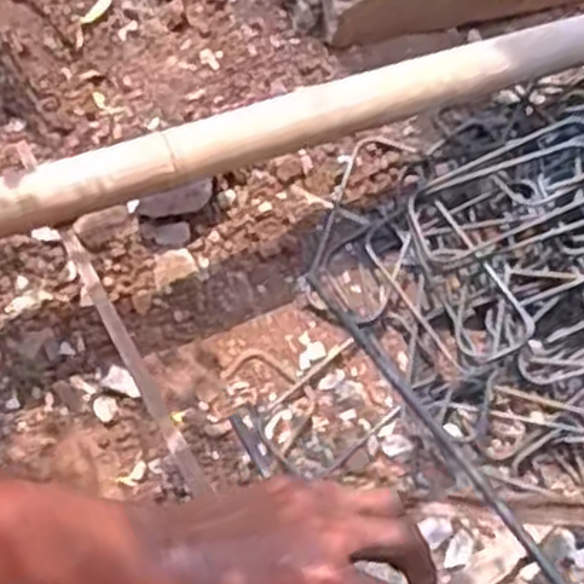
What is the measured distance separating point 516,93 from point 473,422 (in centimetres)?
49.3

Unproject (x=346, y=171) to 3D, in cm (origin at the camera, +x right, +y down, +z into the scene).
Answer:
(7.8, -17.0, 136.9)

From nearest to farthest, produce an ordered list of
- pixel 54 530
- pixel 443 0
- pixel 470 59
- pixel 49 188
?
pixel 54 530 → pixel 49 188 → pixel 470 59 → pixel 443 0

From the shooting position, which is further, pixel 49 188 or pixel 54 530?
pixel 49 188

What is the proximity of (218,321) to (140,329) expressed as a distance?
0.11m

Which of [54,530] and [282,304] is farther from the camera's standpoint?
[282,304]

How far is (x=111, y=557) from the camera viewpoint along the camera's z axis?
1.403 feet

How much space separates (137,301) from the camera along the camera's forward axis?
1.31m

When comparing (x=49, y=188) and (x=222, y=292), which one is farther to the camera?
(x=222, y=292)

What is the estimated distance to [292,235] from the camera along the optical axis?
1352 millimetres

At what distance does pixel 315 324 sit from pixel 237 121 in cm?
33.7

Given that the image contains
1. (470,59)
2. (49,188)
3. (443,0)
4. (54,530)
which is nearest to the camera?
(54,530)

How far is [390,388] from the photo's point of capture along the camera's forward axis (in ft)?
4.32

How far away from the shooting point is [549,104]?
141.4cm

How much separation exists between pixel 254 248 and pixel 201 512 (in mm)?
884

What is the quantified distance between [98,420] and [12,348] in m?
0.15

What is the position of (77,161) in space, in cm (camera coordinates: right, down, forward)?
(-24.6, -14.8, 110.0)

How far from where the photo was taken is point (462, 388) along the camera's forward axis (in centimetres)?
130.5

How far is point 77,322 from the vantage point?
128.0cm

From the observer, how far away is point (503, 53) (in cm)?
125.0

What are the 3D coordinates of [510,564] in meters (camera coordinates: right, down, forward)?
(0.282, 0.352, 1.197)

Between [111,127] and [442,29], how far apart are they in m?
0.51

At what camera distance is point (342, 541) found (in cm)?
45.9
